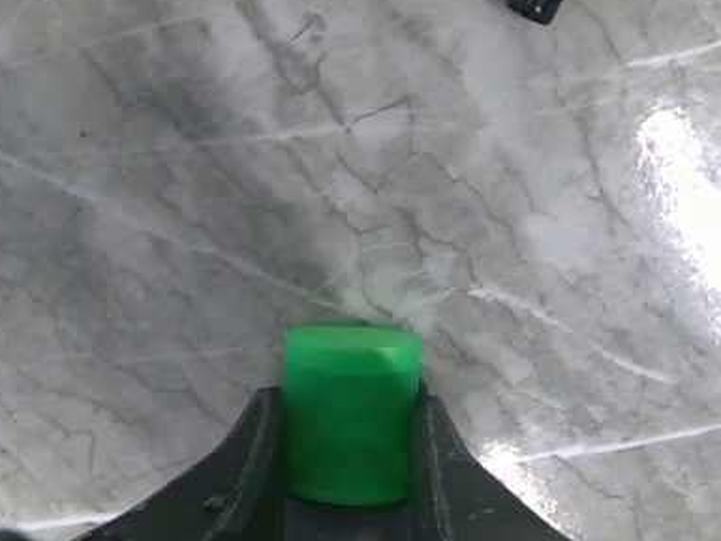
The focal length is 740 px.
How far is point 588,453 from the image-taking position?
15.2 centimetres

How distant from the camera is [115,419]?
6.09 inches

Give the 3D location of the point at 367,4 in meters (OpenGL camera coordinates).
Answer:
(0.001, 0.047, -0.134)

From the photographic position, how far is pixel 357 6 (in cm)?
13.4

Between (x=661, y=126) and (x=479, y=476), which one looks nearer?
(x=479, y=476)

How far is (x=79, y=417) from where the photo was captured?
155 mm

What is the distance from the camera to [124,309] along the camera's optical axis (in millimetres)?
149

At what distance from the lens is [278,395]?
137 mm

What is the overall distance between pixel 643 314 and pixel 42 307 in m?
0.121

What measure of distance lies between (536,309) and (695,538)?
0.066 meters

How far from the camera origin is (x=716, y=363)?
146mm

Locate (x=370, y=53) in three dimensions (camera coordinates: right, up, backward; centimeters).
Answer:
(0.2, 3.9, -13.6)

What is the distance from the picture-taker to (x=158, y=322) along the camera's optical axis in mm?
149

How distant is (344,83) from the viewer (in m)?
0.137

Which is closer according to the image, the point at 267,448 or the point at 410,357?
the point at 267,448

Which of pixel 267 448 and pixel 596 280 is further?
pixel 596 280

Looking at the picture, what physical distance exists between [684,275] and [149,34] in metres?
0.111

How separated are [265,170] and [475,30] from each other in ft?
0.151

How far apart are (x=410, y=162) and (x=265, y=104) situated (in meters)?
0.029

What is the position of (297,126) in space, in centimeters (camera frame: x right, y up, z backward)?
(-1.2, 2.6, -14.0)

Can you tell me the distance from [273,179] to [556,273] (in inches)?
2.28
